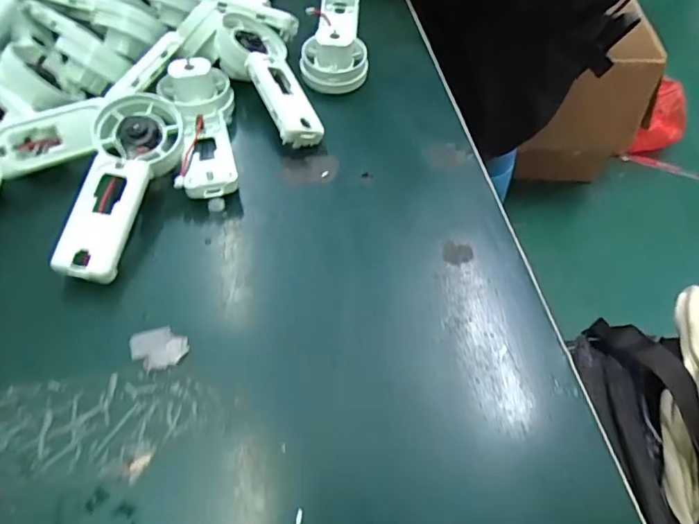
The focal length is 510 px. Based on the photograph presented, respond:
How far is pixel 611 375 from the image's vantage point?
0.383 metres

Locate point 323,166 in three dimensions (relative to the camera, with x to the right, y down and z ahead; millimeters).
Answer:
(-14, -51, 273)

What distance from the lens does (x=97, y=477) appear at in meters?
0.178

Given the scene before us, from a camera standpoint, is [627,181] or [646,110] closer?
[646,110]

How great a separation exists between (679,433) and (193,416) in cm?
31.3

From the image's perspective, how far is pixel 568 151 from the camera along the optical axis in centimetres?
113.3

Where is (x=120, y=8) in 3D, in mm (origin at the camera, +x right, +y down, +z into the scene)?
(-128, -141, 286)

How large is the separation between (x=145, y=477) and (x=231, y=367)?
4.9cm

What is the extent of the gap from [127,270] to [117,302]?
1.6 centimetres

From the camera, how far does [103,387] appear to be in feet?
0.644

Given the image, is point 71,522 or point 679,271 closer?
point 71,522

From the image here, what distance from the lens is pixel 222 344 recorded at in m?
0.213

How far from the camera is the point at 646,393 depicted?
357mm

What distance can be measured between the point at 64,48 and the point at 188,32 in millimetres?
66

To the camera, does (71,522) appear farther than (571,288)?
No

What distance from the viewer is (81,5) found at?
0.298 meters

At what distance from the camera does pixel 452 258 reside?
24.4cm

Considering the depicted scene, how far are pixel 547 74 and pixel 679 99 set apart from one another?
3.076ft

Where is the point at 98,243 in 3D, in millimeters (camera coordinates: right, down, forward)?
(-106, -8, 217)

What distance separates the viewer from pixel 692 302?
411mm

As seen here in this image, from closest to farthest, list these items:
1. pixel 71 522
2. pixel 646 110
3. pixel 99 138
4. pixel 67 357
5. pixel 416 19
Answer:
pixel 71 522 < pixel 67 357 < pixel 99 138 < pixel 416 19 < pixel 646 110

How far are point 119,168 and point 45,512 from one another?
140 millimetres

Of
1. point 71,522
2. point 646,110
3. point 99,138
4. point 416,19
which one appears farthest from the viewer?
point 646,110
